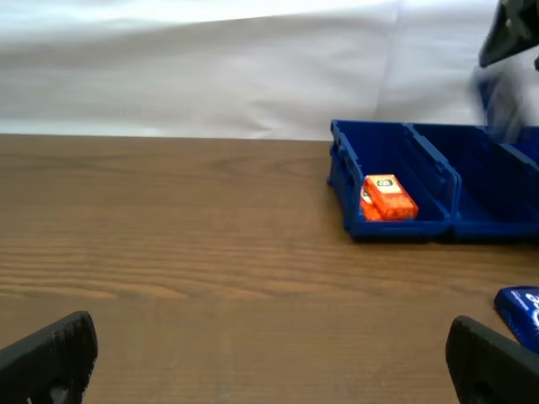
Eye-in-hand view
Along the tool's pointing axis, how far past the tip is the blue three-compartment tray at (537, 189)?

Still 28.8cm.

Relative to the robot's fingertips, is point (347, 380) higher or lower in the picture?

In the picture, point (347, 380) appears lower than the robot's fingertips.

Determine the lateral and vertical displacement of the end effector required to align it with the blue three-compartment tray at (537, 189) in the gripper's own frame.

You'd move 26.5cm right and 8.0cm down.

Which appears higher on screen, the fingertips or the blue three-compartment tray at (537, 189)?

In the photo, the blue three-compartment tray at (537, 189) appears higher than the fingertips.

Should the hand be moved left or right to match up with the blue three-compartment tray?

I'd say right.

